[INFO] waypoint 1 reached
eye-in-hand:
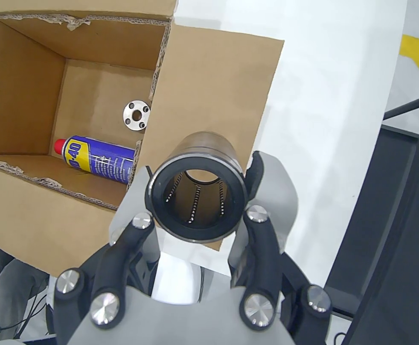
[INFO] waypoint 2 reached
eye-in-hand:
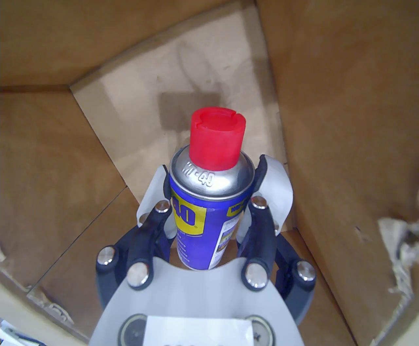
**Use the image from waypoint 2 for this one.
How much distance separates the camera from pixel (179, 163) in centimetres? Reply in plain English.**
It's 10.3 cm away.

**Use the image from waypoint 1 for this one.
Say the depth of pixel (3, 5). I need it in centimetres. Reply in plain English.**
Somewhere near 24.0 cm.

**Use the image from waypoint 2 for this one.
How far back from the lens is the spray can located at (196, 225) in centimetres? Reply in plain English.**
The camera is 10.7 cm from the spray can located at (196, 225).

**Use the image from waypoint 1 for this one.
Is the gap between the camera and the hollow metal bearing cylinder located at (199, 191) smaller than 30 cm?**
yes

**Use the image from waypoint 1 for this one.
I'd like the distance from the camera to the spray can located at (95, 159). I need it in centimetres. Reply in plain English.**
About 33.7 cm from the camera.

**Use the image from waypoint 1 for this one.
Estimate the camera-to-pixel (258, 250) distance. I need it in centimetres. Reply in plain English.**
7.7 cm, roughly.

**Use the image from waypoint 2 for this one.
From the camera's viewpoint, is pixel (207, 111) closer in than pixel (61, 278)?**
yes

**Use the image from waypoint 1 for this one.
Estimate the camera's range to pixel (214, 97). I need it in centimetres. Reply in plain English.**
About 21.3 cm.

